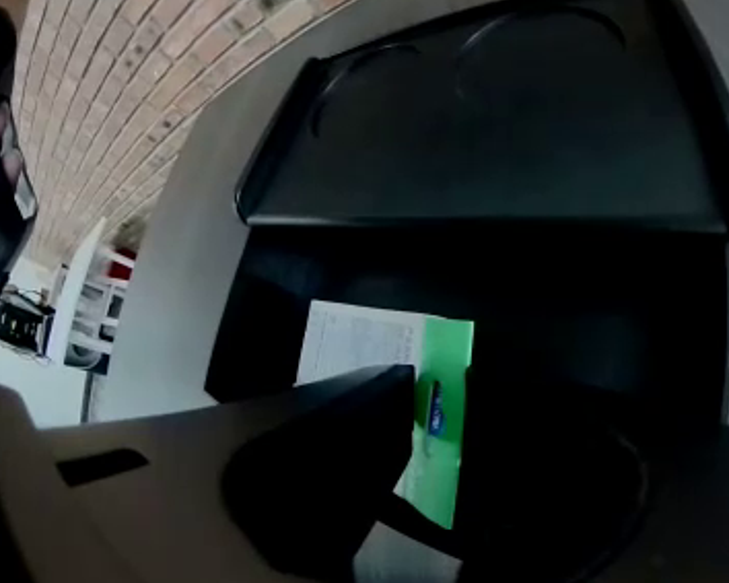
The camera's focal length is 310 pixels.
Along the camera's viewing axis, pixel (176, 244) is 46.0 cm out.
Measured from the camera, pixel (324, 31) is 40.2 cm away.
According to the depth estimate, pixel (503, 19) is 10.7 cm from the camera.
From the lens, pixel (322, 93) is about 18.9 cm away.
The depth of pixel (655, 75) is 6.1 cm.
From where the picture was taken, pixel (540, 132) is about 9.0 cm away.
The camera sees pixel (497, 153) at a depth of 10.1 cm.
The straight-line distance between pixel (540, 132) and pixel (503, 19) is 8.3 cm.
